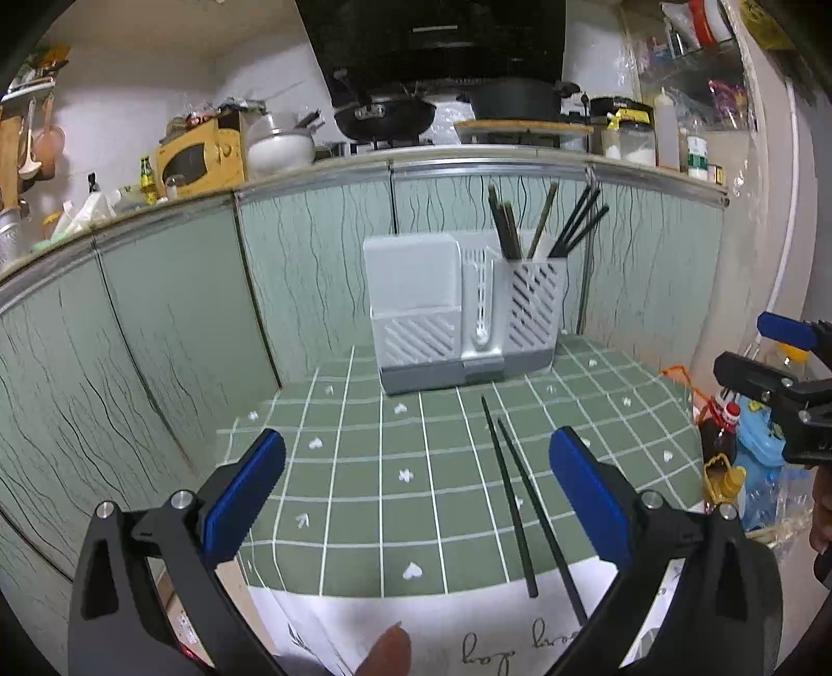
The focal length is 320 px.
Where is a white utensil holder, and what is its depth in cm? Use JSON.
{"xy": [457, 313], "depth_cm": 36.1}
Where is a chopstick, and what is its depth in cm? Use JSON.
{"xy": [495, 440], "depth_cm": 32.4}
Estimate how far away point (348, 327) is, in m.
0.85
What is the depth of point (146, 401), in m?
0.48
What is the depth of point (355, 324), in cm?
84.7
